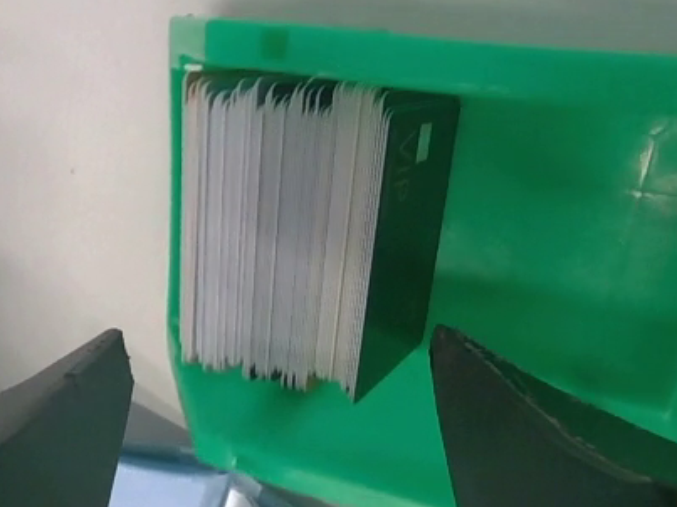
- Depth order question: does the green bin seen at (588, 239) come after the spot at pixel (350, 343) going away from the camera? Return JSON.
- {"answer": true}
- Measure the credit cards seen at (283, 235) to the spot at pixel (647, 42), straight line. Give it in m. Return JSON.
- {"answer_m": 0.12}
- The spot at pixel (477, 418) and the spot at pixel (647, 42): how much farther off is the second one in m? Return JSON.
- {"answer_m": 0.08}
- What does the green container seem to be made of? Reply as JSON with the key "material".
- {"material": "plastic"}
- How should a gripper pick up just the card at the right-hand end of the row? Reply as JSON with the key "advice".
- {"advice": "Separate the end card from its neighbour first, then pinch it gently by its thin edges or faces so the rest of the row isn't knocked over."}
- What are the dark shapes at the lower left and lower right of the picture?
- The gripper's fingers
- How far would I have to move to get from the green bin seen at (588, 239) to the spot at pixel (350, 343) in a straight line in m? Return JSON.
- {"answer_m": 0.09}
